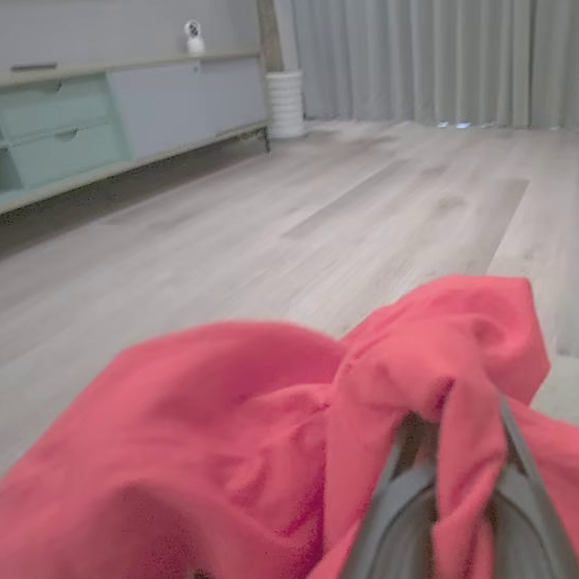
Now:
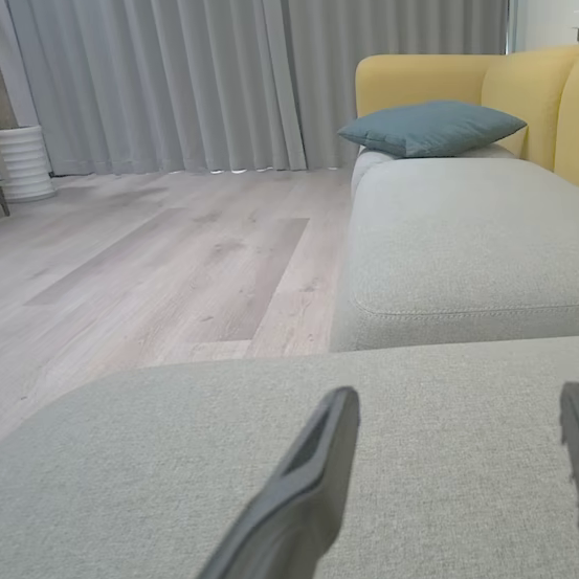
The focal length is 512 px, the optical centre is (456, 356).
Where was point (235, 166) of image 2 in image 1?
[460, 120]
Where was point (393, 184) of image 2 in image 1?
out of view
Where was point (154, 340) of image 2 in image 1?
[384, 288]
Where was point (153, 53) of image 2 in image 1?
[403, 4]
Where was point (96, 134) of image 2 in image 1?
[344, 81]
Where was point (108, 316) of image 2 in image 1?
[346, 258]
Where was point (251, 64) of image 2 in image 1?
[493, 15]
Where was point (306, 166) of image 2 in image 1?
[528, 124]
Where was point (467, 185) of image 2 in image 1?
out of view
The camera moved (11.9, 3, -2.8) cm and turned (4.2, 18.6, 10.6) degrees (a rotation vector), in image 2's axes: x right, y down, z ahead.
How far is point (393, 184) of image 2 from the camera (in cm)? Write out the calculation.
Match in image 1: out of view, so can't triangulate
Depth ~ 118.5 cm
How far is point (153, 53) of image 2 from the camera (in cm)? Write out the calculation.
Match in image 1: (403, 4)
Lens distortion: too large to triangulate
Depth ~ 311.5 cm
